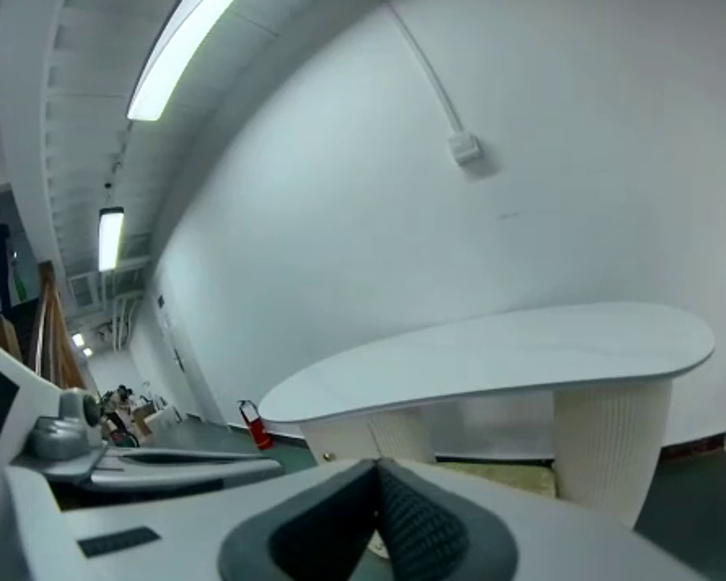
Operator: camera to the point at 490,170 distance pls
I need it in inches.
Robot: About 33.0 inches.
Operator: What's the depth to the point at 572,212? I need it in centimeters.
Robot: About 70.2 centimeters.
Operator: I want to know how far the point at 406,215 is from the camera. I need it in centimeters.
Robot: About 103.9 centimeters.
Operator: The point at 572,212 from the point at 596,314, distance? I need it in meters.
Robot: About 0.406 meters.
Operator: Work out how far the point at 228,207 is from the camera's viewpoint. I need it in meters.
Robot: About 1.707 meters.
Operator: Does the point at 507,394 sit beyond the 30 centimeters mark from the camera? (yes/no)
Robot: Yes.
